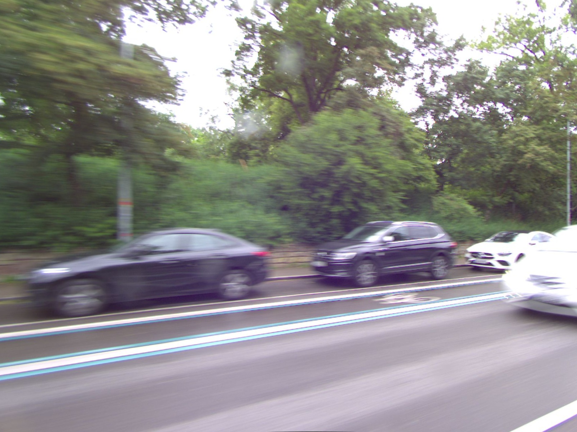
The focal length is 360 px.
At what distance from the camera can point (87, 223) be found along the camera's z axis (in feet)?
32.7

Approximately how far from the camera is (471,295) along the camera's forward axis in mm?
7522

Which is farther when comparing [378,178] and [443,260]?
[378,178]

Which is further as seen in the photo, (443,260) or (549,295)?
(443,260)

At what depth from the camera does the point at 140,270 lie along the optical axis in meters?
6.64

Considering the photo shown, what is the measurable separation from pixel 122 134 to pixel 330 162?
6.29m

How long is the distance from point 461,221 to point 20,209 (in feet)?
58.3

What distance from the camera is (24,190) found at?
36.7ft

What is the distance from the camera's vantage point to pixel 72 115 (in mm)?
10338

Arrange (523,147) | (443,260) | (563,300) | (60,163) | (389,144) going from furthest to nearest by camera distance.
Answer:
1. (523,147)
2. (389,144)
3. (60,163)
4. (443,260)
5. (563,300)

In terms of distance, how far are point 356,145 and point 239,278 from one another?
22.9ft

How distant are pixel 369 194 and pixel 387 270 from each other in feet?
15.7

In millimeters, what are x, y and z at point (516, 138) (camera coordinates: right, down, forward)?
(11251, -3699, 16750)

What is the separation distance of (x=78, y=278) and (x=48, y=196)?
644 centimetres

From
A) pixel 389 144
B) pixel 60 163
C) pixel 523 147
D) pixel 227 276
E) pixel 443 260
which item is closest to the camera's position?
pixel 227 276

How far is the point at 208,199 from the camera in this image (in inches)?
524

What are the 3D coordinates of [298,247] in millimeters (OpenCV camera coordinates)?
(368, 1078, 12529)

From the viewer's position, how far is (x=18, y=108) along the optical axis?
34.6 feet

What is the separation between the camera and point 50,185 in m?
12.2

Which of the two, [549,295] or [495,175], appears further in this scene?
[495,175]

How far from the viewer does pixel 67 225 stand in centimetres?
978

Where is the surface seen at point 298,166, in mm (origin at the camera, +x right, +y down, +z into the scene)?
(368, -1671, 12509)

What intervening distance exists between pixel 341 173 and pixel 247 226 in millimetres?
3530
